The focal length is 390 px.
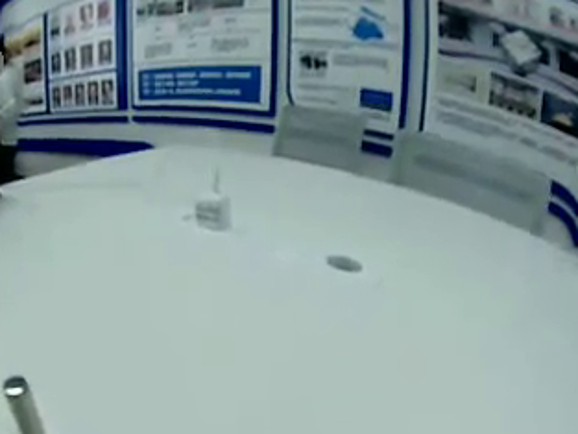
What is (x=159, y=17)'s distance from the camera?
2.447m

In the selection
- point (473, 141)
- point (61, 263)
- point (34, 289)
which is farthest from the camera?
point (473, 141)

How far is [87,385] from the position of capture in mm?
195

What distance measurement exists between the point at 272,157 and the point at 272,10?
1538 mm

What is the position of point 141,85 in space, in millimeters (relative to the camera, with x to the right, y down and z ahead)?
(-1033, -1040, 2688)

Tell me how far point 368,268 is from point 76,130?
3.467 m

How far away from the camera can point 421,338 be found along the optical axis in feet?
1.006

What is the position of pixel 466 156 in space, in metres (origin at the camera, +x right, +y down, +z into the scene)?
(0.458, -0.175, 0.917)

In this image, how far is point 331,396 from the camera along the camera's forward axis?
225 millimetres

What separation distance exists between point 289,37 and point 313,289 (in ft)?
6.972

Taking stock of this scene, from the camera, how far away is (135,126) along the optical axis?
2.838m

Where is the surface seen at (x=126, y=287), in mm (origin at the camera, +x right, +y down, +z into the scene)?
(-142, 60, 316)

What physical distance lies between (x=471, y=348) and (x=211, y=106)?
8.026ft

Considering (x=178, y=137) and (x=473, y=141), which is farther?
(x=178, y=137)

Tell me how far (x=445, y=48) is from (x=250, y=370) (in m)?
2.061

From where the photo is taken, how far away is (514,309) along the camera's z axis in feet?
1.306

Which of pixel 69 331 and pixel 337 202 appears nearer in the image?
pixel 69 331

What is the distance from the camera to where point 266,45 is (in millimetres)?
2222

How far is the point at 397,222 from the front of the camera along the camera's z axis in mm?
633

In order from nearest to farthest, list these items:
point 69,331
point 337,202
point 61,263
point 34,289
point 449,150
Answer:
point 69,331
point 34,289
point 61,263
point 337,202
point 449,150

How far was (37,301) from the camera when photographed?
0.891 feet

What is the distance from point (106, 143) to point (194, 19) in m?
1.359

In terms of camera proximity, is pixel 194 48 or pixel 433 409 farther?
pixel 194 48
